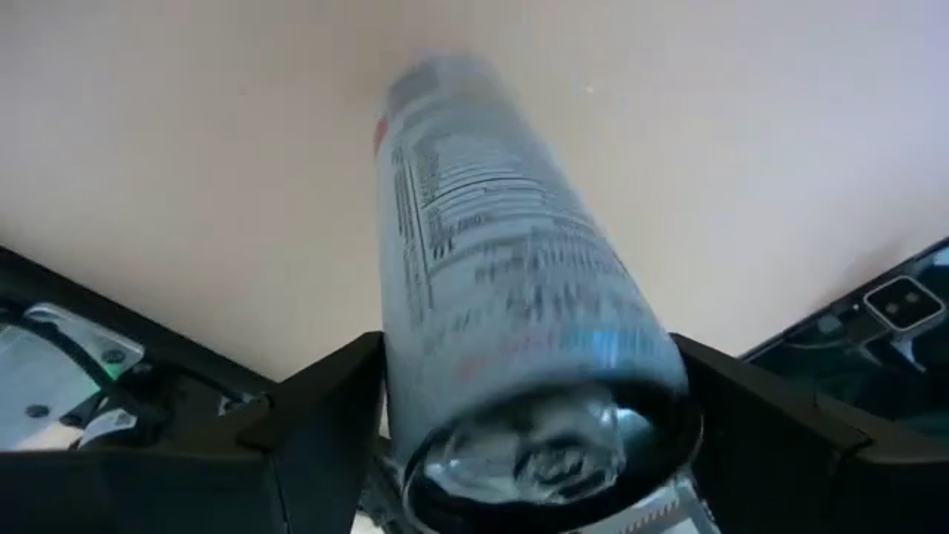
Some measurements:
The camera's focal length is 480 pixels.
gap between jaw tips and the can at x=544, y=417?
The separation between the fingertips and the can at x=544, y=417 measures 3.6 centimeters.
